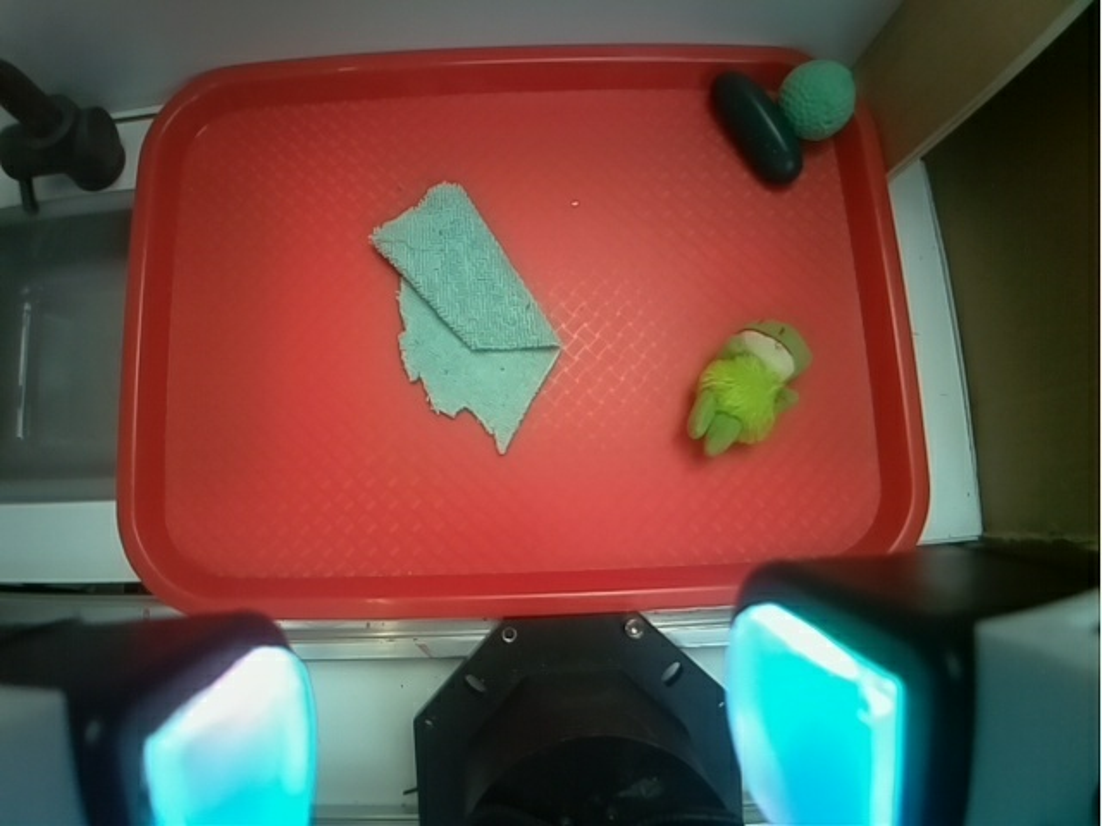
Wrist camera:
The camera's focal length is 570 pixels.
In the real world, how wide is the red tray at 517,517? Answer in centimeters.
about 42 centimeters
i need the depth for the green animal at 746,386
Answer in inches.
about 11 inches
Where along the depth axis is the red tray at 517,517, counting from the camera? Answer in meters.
about 0.30 meters
